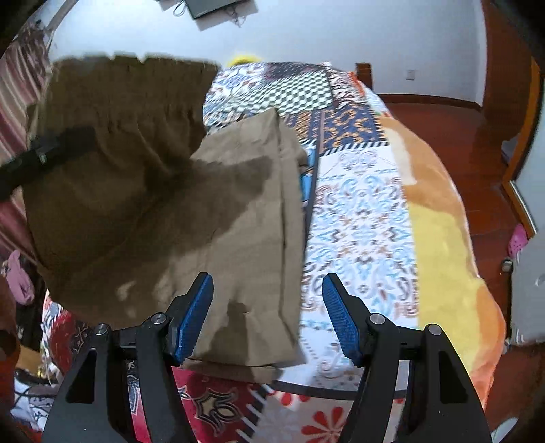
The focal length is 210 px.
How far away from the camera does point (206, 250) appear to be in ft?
0.61

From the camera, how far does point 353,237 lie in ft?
0.59

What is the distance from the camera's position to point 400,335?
0.06 meters

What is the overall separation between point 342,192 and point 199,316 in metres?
0.19

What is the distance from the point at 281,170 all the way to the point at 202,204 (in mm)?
97

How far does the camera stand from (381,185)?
20.1 cm

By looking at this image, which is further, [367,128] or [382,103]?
[382,103]

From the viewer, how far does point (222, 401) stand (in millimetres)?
96

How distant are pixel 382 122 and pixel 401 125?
0.118ft

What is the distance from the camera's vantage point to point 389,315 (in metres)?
0.13

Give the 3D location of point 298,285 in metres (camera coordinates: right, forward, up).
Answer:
(0.025, 0.159, -0.046)

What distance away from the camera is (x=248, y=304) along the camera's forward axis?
14.7 cm

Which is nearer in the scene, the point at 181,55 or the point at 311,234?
the point at 311,234

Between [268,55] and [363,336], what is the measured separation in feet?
5.22

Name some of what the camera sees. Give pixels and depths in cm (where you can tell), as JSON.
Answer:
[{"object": "pants", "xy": [112, 163]}, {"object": "patchwork quilt", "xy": [361, 217], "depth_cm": 18.9}]

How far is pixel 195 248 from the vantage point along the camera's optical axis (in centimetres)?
19.0

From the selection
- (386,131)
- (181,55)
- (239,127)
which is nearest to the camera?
(386,131)

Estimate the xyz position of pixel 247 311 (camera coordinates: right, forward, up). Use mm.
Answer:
(-13, 142, -62)
